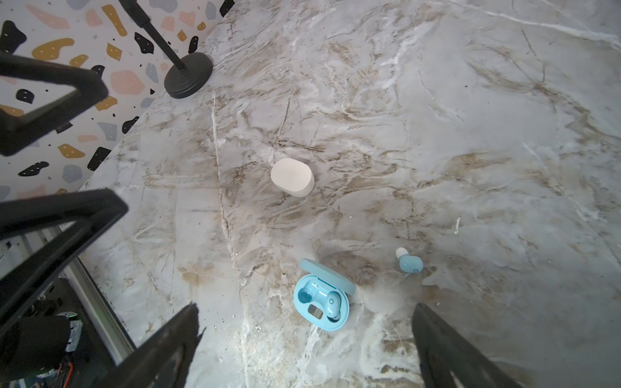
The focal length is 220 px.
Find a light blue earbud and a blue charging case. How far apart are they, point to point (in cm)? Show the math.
Light blue earbud: pixel (410, 263), depth ≈ 21.5 cm
Blue charging case: pixel (315, 299), depth ≈ 22.2 cm
Gap across the image ≈ 10.1 cm
Depth gap = 22.2 - 21.5 = 0.7 cm
Distance = √(gap across the image² + depth gap²) = √(10.1² + 0.7²) = 10.1 cm
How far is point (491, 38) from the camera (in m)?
0.305
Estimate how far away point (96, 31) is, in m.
0.433
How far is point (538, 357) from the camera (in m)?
0.175
